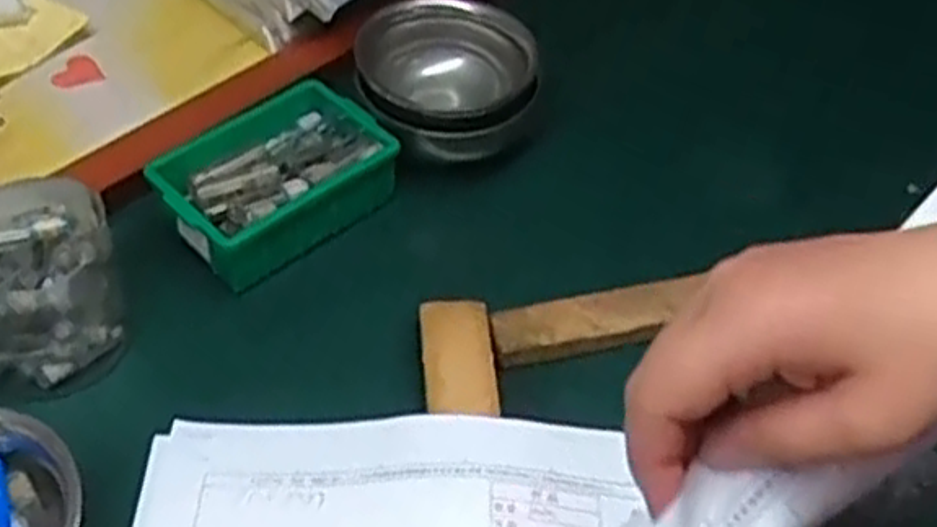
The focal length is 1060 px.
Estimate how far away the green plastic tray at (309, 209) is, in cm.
72.2
